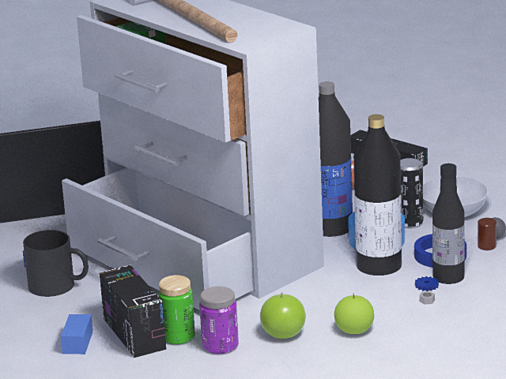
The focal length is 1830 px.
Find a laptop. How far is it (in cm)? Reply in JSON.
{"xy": [46, 167], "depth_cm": 372.4}
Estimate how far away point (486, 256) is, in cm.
355.0
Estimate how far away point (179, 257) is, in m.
3.37
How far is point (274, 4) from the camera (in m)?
4.92
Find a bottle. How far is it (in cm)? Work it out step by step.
Pixel: (334, 163)
Edges: (333, 83), (338, 235)
Apparent size = √((338 − 333)² + (235 − 83)²) = 152 px
True size ≈ 31.5 cm
Depth = focal length × true size ÷ apparent size = 1830 × 31.5 ÷ 152 = 379.2 cm
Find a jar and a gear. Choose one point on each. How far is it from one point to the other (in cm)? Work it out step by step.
Jar: pixel (218, 320), depth ≈ 322.4 cm
Gear: pixel (426, 283), depth ≈ 344.3 cm
Offset in the image plane ≈ 39.1 cm
Depth offset = 344.3 − 322.4 = 21.9 cm
Total distance = √(offset in the image plane² + depth offset²) = √(39.1² + 21.9²) = 44.8 cm
